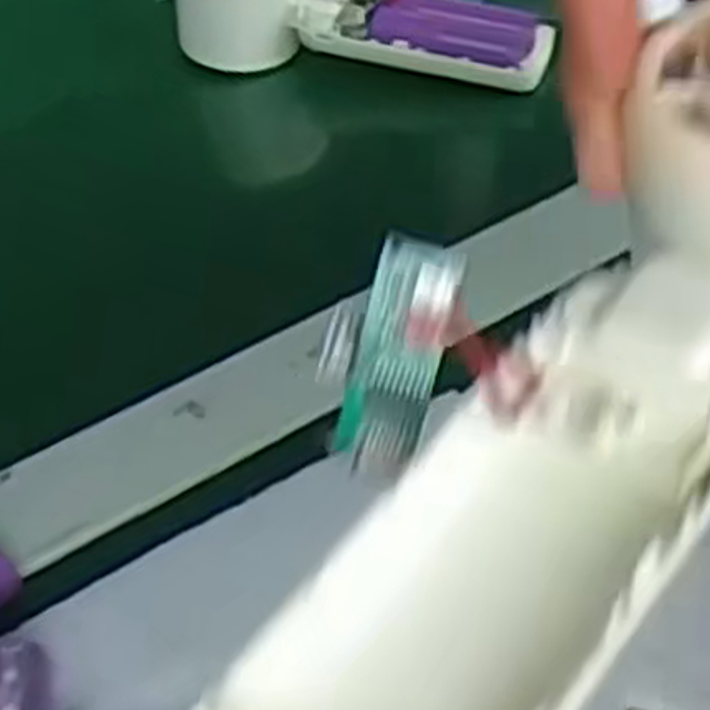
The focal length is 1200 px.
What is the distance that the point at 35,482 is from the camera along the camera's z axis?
35.6 centimetres

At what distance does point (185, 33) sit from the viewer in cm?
52.9

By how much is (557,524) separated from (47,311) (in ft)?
1.774

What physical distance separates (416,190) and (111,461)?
9.50 inches

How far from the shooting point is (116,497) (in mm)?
349

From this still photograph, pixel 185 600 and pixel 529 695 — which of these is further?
pixel 185 600

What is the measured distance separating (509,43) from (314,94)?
0.297 ft

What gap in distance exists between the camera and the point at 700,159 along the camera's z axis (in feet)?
0.603

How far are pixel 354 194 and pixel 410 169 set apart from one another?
0.105ft

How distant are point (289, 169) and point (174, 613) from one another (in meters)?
0.298

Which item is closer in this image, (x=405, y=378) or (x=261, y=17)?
(x=405, y=378)

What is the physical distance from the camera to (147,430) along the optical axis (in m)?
0.366

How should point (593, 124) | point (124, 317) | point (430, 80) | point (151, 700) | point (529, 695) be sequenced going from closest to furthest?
point (529, 695) < point (593, 124) < point (151, 700) < point (430, 80) < point (124, 317)

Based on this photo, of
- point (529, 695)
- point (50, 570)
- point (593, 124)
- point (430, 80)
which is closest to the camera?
point (529, 695)

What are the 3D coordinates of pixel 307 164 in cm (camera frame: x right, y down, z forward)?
(-2.2, -8.8, 55.5)

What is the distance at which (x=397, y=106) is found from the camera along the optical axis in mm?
521

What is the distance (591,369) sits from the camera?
0.637 ft

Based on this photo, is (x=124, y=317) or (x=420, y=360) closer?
(x=420, y=360)

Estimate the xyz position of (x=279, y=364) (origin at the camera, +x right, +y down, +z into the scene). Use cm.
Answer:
(-2.4, 0.3, 38.2)

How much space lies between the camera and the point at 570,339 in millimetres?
197

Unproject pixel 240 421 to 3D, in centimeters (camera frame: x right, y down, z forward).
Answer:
(-3.5, 2.0, 36.5)

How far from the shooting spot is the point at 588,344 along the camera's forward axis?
0.194 metres

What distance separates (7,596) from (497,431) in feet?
0.566
